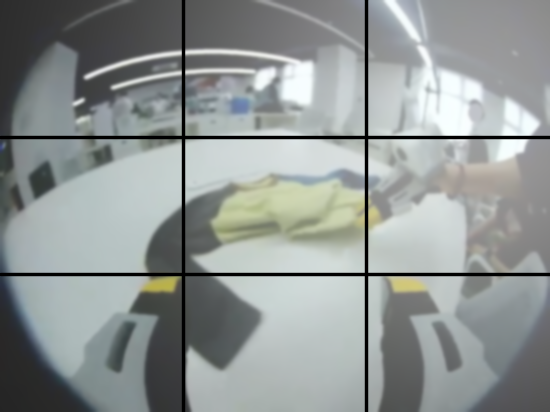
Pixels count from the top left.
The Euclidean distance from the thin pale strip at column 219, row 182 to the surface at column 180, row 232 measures 0.229 metres.
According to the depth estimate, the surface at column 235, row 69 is 4.848 metres from the camera.
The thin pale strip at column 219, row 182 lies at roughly 0.457 metres from the camera.
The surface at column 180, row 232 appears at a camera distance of 0.251 metres.
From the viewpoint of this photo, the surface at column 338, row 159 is 0.680 metres away.
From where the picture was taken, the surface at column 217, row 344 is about 0.134 metres away.
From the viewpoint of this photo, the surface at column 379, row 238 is 0.294 metres away.
